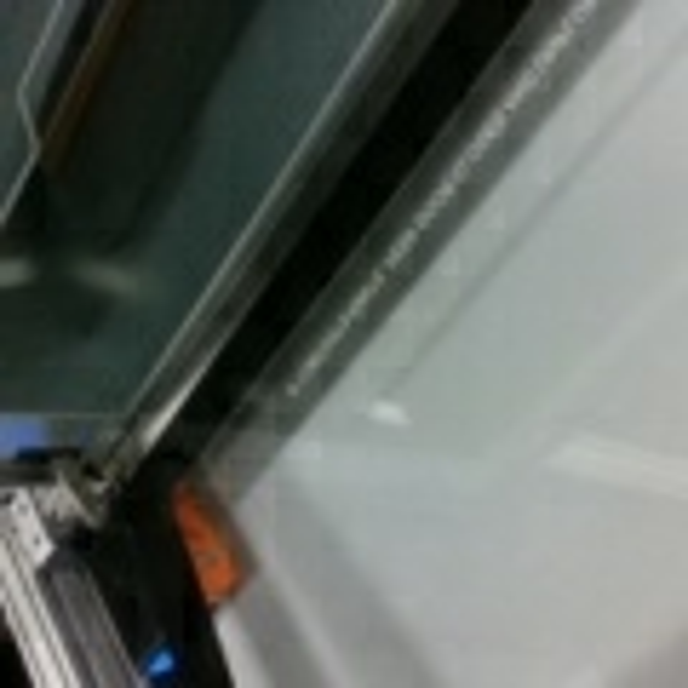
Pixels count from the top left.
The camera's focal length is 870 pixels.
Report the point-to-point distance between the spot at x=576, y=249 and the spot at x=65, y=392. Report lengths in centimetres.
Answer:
~16.0 cm.
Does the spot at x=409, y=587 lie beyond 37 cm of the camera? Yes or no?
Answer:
No.
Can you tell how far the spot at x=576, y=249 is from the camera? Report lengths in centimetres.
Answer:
~20.7 cm.
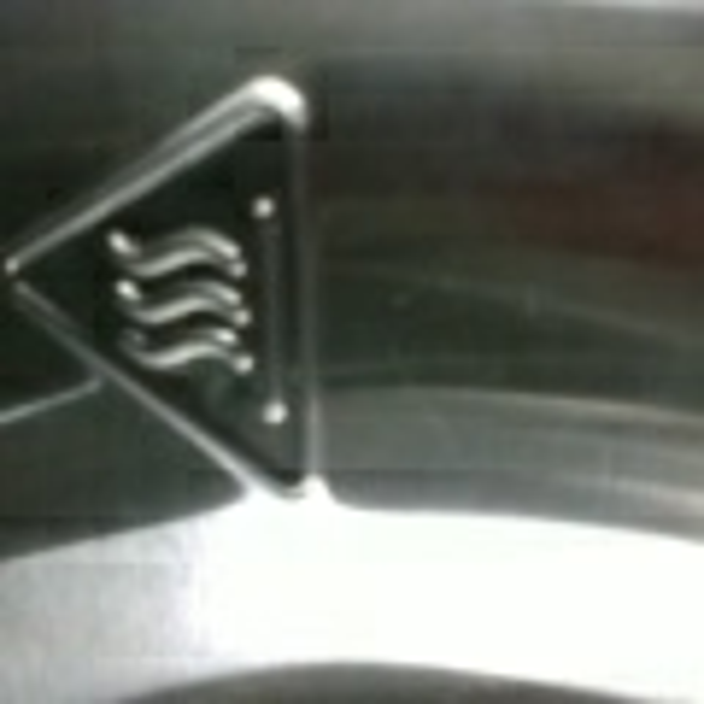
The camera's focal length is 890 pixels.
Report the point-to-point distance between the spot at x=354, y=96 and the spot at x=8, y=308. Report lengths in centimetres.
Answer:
~3.6 cm.
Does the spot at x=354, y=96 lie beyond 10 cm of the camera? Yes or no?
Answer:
No.
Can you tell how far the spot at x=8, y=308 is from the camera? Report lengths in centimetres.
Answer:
~7.7 cm.
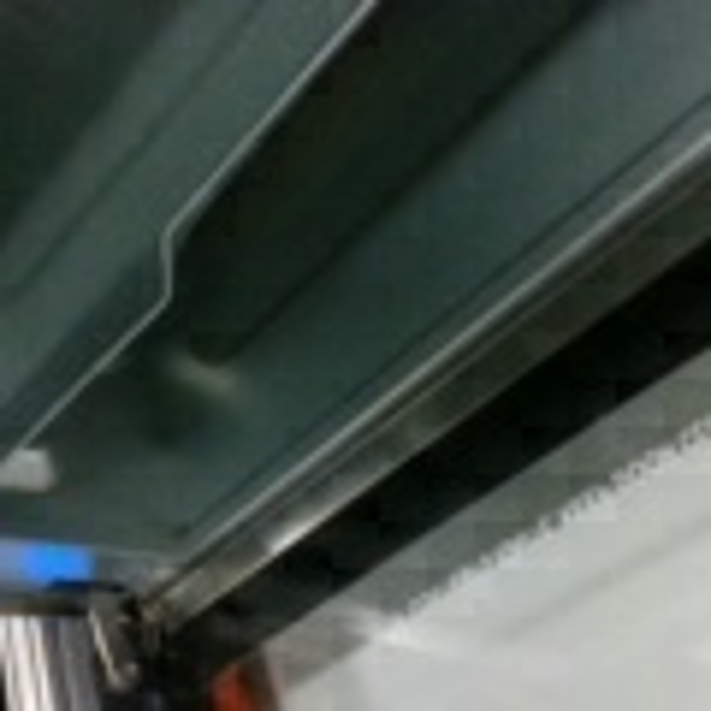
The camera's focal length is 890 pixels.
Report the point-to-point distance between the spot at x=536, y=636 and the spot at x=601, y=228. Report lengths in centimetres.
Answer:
~8.9 cm.
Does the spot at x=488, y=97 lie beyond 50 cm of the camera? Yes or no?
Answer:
No.
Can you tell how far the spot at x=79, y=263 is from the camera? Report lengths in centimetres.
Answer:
~19.0 cm.
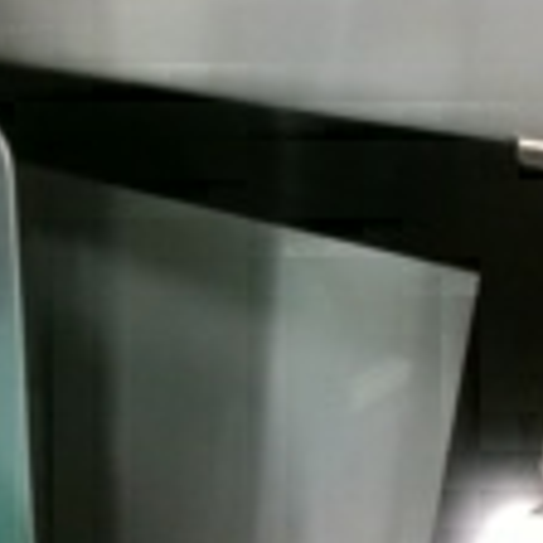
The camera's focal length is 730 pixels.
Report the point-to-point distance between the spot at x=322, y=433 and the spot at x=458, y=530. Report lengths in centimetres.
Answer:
~7.1 cm.
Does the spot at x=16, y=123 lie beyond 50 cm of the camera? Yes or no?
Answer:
No.
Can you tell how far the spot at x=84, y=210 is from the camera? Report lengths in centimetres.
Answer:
~23.5 cm.
